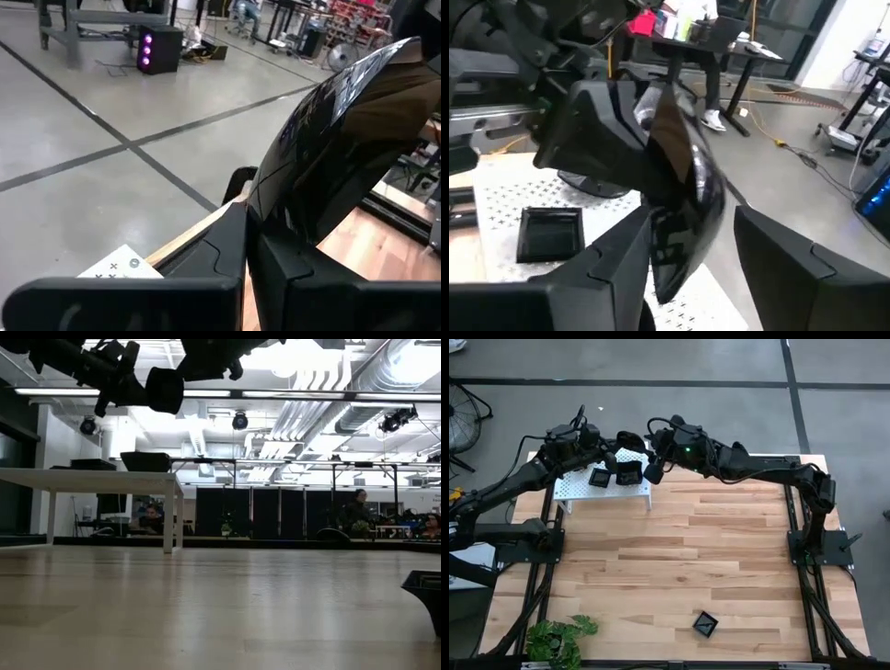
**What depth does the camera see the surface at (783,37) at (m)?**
4.40

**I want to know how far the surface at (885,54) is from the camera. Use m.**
2.67

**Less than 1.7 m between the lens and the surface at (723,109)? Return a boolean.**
false

